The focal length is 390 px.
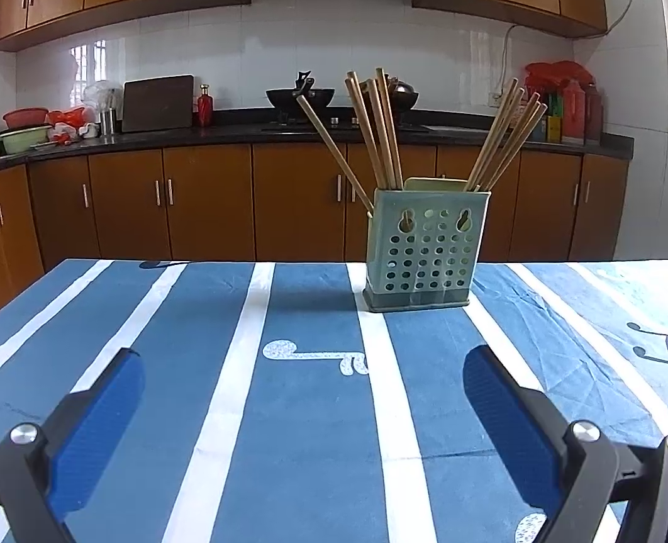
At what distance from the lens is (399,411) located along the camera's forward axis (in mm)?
291

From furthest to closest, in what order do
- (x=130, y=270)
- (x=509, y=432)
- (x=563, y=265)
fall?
(x=563, y=265), (x=130, y=270), (x=509, y=432)

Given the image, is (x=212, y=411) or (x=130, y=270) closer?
(x=212, y=411)

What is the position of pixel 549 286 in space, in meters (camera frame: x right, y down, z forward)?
(0.318, 0.027, 0.506)

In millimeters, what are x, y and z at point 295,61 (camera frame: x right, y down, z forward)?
(-190, -1095, 1808)

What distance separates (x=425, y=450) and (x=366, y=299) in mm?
231

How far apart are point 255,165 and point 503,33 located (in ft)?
5.46

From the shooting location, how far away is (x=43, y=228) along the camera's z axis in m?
1.48

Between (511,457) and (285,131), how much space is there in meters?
1.52

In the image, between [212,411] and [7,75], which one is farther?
[7,75]

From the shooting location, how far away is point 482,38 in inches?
70.83

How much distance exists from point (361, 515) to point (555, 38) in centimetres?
263.4

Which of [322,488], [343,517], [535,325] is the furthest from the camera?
[535,325]

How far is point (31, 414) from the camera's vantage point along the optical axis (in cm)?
23.2

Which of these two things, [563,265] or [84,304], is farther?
[563,265]

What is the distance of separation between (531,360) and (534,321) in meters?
0.09

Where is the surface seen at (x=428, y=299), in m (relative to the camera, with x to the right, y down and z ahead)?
(0.111, 0.034, 0.446)

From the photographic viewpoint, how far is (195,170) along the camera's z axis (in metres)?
1.45

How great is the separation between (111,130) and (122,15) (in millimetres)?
661

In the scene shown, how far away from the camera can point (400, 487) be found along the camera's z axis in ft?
0.73

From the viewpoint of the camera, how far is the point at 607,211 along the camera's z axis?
1.64 m

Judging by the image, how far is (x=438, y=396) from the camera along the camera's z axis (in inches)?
12.07

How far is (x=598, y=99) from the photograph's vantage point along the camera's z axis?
1.62 m
